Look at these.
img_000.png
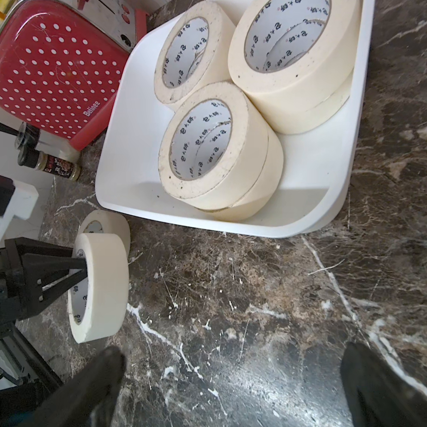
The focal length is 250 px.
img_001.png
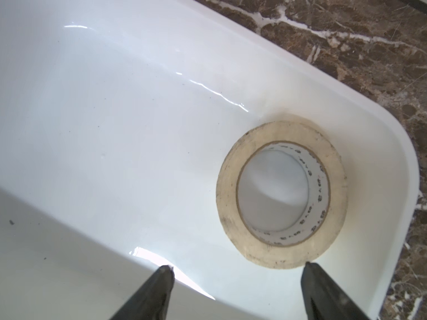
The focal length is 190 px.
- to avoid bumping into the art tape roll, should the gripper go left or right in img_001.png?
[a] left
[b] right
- a
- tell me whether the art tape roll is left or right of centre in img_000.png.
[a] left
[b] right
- a
